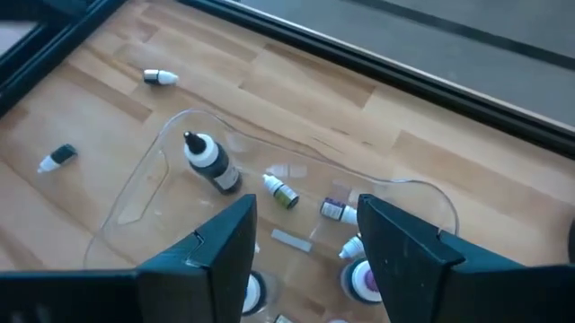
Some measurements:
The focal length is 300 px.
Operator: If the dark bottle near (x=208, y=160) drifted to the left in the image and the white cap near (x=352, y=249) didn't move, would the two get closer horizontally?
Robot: no
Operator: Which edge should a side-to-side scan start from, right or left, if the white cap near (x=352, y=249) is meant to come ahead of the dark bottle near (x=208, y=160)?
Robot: right
